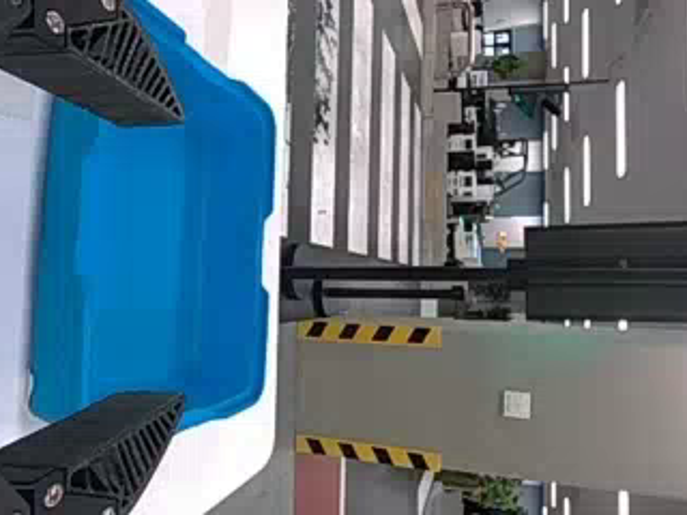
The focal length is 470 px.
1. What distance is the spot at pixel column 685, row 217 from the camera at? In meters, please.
4.09 metres
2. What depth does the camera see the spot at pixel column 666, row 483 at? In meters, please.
2.03 metres
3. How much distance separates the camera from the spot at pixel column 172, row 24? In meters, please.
0.37 metres
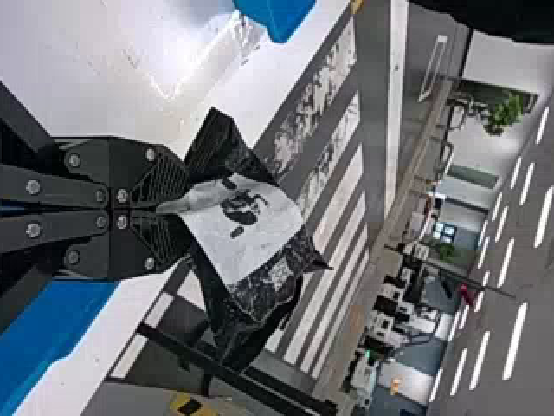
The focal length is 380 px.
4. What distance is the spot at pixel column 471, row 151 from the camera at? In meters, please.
10.25 metres
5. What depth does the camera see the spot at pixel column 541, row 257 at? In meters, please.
5.88 metres
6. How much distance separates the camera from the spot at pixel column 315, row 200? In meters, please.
3.24 metres
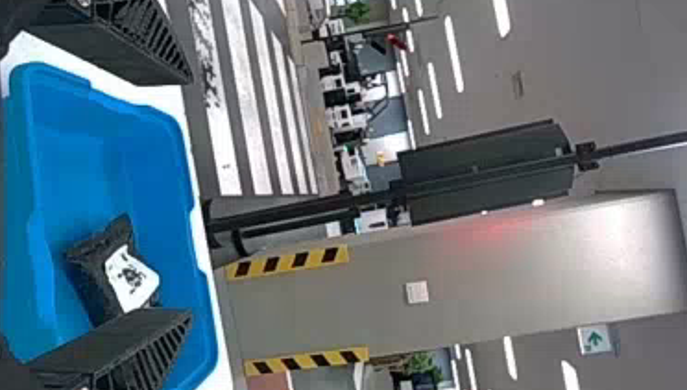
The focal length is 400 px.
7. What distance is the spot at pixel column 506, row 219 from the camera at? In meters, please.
2.49 metres
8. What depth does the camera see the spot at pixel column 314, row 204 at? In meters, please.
1.75 metres
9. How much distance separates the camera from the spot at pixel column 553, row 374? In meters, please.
4.41 metres
